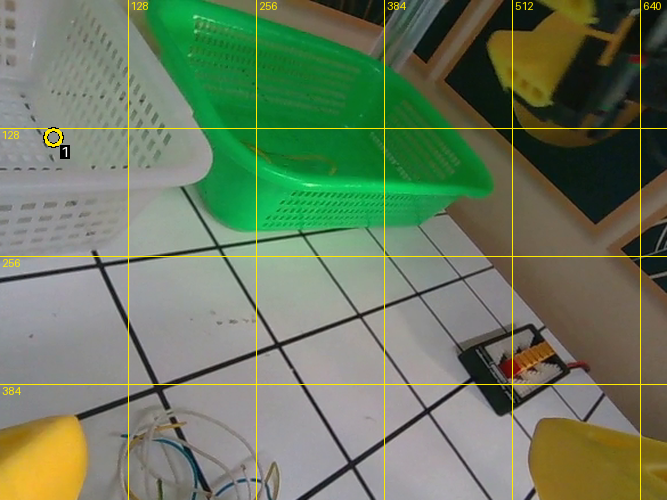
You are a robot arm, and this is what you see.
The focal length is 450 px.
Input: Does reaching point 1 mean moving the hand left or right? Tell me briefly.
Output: Left, I think.
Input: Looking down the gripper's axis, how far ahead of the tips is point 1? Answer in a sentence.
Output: It's 30.4cm.
